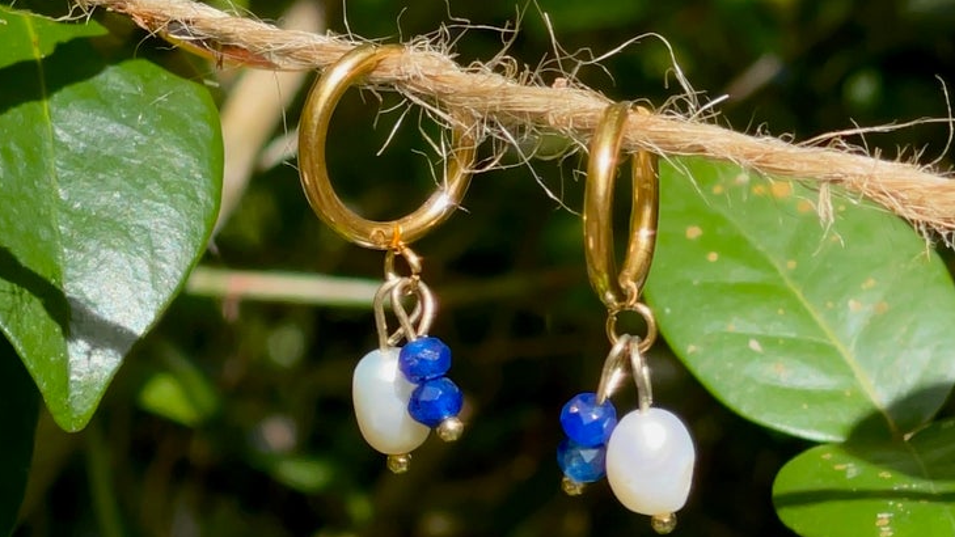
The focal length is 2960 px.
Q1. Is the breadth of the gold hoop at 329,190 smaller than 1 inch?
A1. Yes.

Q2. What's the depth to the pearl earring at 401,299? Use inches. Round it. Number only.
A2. 9

